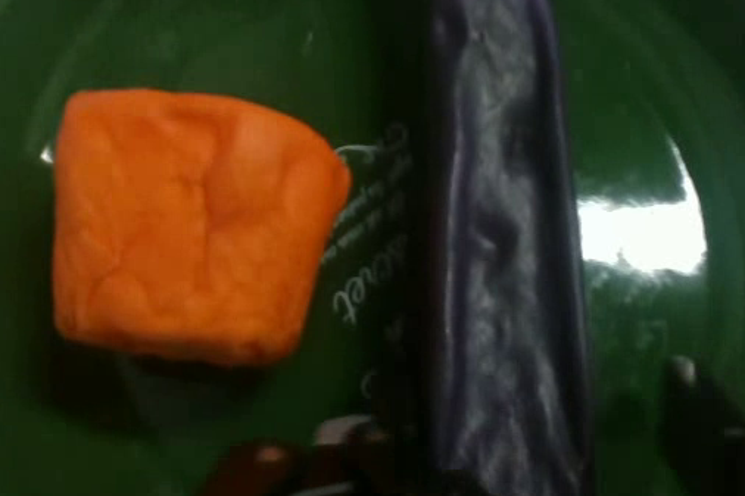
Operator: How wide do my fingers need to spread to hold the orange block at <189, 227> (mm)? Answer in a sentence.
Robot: Measured across, the orange block at <189, 227> comes to 53mm.
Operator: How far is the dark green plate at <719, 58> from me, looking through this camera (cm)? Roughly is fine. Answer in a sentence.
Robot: The dark green plate at <719, 58> appears at a camera distance of 23cm.
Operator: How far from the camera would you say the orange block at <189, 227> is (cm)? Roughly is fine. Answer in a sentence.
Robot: The range from the camera to the orange block at <189, 227> is 17cm.
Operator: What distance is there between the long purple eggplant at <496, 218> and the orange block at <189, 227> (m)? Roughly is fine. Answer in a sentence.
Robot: Measured in 3D, the distance from the long purple eggplant at <496, 218> to the orange block at <189, 227> is 0.06m.
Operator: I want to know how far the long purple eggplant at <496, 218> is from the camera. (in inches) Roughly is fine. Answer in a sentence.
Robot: The depth of the long purple eggplant at <496, 218> is 7in.
